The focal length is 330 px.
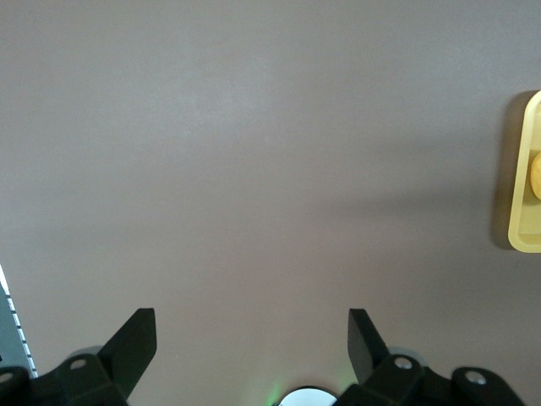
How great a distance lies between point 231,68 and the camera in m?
0.548

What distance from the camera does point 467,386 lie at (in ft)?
0.305

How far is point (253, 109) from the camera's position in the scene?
1.839ft

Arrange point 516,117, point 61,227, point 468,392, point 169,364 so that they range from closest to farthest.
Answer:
point 468,392, point 516,117, point 61,227, point 169,364

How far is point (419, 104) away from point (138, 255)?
591mm

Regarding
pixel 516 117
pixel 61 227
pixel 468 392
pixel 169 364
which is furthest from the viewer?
pixel 169 364

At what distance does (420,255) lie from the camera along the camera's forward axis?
0.582 metres

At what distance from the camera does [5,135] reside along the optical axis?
639mm

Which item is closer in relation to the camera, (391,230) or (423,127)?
(423,127)

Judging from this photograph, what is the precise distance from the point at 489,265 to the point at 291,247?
348 mm

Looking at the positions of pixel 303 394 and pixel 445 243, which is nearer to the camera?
pixel 445 243

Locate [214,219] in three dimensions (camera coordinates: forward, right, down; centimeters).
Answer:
(62.1, -11.1, 2.4)

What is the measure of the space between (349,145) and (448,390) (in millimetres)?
487

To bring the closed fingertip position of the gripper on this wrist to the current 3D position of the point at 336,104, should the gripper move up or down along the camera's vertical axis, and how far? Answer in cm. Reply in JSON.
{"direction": "up", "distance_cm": 23.1}

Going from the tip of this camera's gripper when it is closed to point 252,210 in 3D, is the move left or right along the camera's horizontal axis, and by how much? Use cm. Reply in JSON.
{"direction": "left", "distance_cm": 2.8}

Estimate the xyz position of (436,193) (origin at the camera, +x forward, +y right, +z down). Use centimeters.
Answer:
(55.2, 27.7, -2.3)

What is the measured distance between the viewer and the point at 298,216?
0.596 meters

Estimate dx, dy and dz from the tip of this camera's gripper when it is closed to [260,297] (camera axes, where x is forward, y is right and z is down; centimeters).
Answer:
(48.3, -1.4, 11.7)

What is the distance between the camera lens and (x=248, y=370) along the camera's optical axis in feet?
2.278

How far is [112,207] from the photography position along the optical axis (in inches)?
25.41

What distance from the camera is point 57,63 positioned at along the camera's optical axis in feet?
1.928

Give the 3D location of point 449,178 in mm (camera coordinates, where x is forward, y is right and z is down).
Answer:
(543, 294, -46)

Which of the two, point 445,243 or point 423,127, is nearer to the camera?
point 423,127

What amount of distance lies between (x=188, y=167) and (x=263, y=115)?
0.166 m

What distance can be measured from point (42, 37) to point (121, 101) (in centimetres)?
17.6

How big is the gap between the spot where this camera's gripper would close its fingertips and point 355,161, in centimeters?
44.4

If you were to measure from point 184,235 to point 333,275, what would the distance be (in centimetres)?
29.5
